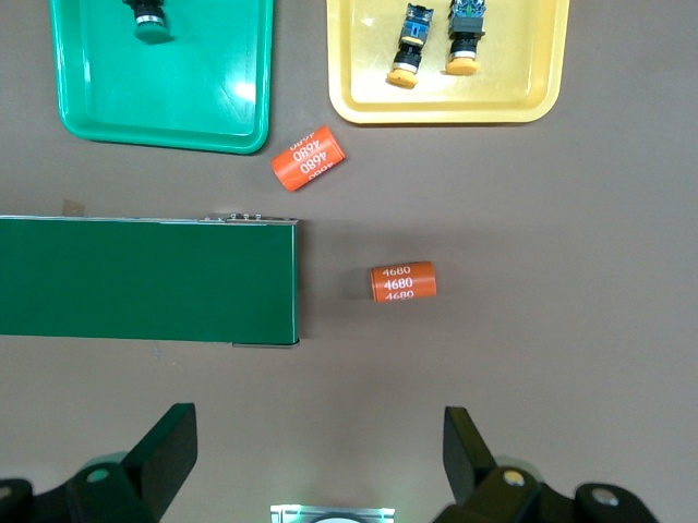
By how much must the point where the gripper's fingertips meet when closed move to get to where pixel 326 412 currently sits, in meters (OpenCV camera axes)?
(-0.027, 0.161, 0.460)

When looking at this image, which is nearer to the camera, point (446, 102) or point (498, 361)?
point (446, 102)

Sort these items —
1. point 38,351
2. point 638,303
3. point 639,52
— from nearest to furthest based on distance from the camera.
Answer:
point 639,52
point 638,303
point 38,351

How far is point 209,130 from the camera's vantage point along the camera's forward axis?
0.526 meters

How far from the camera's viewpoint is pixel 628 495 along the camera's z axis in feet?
0.312

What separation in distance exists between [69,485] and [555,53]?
55.8 centimetres

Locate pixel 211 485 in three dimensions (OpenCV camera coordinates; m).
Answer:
(-0.223, 0.353, 0.664)

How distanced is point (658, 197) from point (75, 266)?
726 mm

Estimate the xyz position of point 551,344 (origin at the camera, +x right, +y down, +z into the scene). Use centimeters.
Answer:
(27.9, 11.4, 58.7)

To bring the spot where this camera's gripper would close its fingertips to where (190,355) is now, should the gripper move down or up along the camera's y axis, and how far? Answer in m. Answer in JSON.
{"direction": "down", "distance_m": 0.074}

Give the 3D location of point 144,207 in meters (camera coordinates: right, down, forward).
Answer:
(-0.273, -0.073, 0.553)

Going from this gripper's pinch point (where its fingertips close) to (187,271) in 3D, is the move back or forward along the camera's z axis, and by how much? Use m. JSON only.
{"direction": "forward", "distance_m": 0.336}

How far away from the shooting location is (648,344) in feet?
1.914

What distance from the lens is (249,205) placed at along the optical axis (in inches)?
21.65

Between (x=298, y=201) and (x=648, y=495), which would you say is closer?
(x=298, y=201)

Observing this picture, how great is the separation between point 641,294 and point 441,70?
15.76 inches

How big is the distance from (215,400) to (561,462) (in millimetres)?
529

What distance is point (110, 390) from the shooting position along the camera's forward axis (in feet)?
2.047

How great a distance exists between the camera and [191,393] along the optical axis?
621 mm

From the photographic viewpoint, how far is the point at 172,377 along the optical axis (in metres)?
0.615

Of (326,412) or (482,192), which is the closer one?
(482,192)

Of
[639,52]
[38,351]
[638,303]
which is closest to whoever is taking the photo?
[639,52]

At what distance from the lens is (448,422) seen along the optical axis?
14.0cm

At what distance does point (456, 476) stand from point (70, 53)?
60.4cm

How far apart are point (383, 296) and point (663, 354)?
40.8cm

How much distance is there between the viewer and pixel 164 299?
508 millimetres

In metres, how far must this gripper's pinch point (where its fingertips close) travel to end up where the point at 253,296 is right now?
0.362
